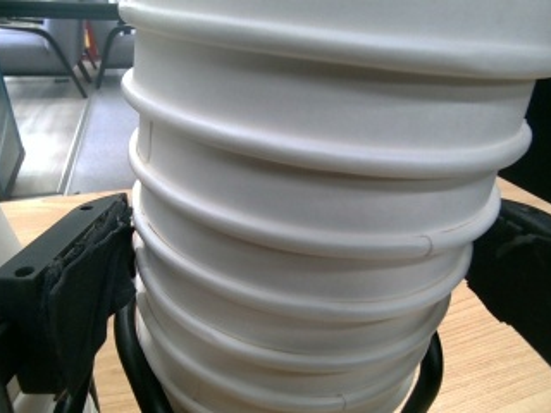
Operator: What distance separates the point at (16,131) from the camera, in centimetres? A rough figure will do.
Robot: I'd estimate 169 centimetres.
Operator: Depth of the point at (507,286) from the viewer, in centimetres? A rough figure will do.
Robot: 9 centimetres from the camera.
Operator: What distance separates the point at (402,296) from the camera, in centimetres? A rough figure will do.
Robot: Roughly 6 centimetres from the viewpoint.
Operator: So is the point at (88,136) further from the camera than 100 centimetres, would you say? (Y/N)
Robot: Y
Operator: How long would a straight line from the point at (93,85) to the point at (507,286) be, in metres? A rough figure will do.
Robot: I'd say 3.72 metres.
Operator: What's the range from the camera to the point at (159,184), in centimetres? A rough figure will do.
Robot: Looks like 6 centimetres.
